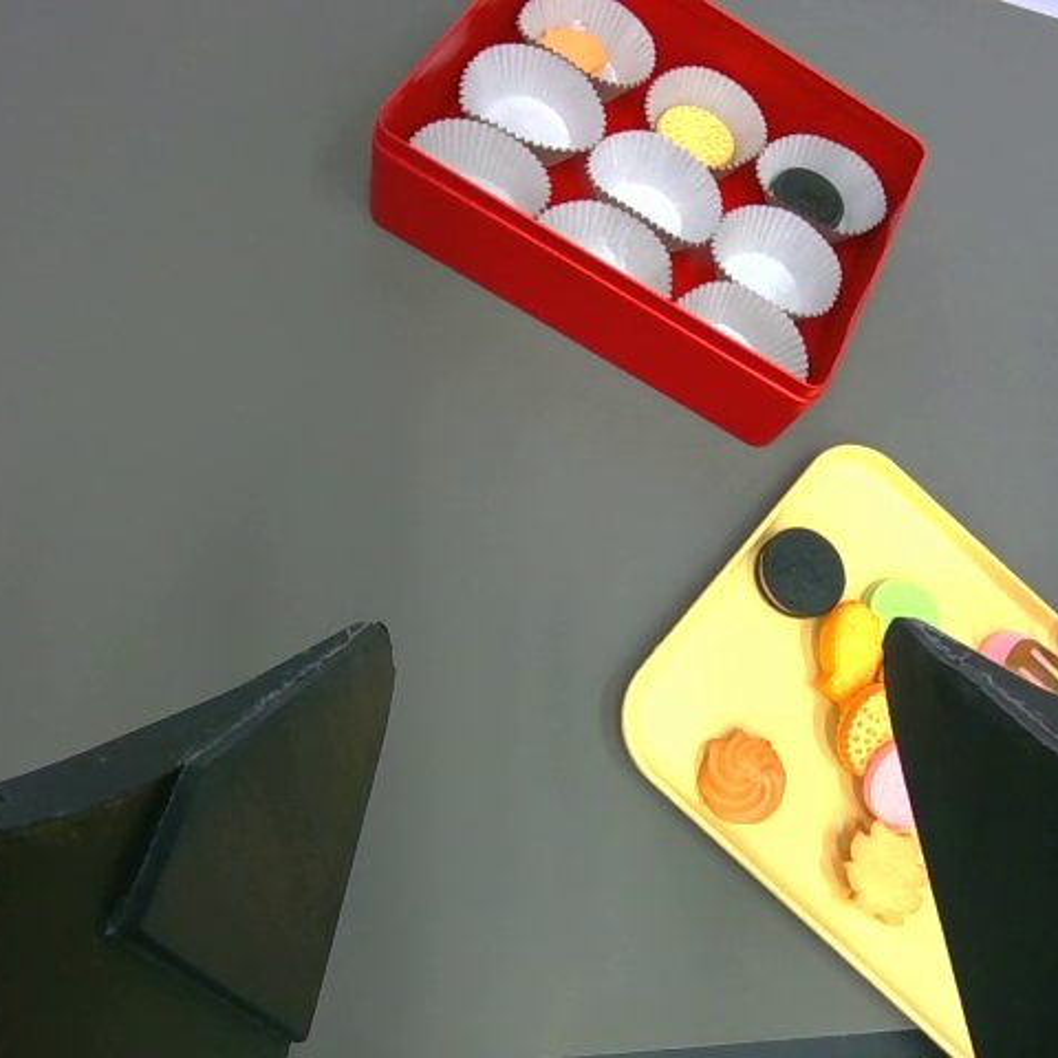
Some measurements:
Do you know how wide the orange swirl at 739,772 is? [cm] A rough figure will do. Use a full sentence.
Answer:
The estimated width of the orange swirl at 739,772 is 4cm.
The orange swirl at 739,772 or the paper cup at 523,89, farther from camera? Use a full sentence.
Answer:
Of the orange swirl at 739,772 and the paper cup at 523,89, the more remote from the camera is the paper cup.
